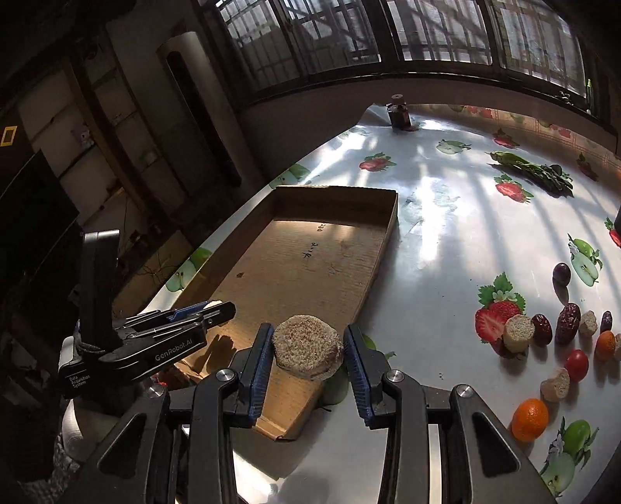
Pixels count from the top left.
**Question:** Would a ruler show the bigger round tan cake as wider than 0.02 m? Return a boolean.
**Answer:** True

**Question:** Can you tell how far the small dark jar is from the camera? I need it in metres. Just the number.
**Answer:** 0.509

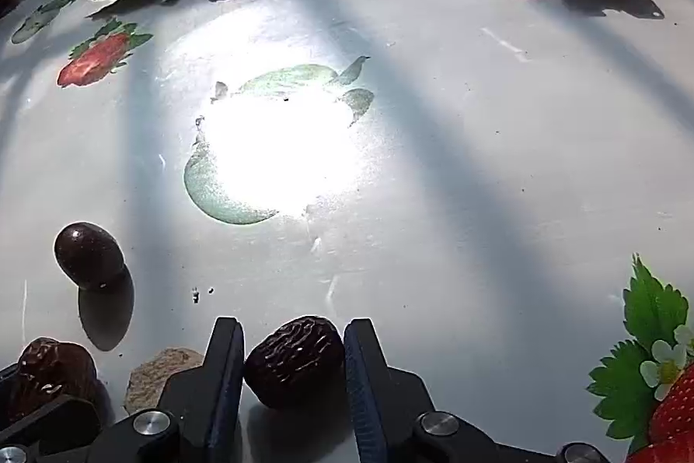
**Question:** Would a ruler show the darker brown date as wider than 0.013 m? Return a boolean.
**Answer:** True

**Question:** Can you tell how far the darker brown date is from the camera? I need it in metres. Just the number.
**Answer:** 0.115

